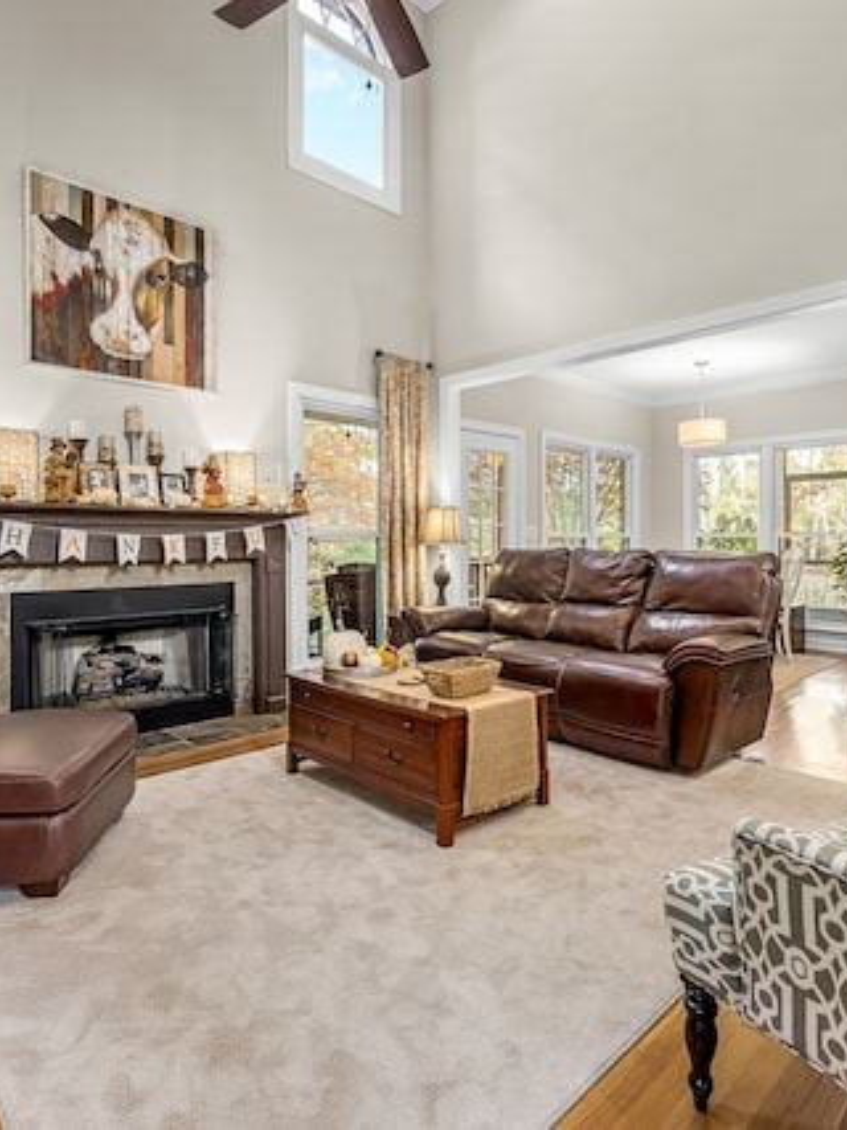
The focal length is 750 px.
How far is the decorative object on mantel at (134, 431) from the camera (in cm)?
418.0
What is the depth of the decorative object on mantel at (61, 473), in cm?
387.7
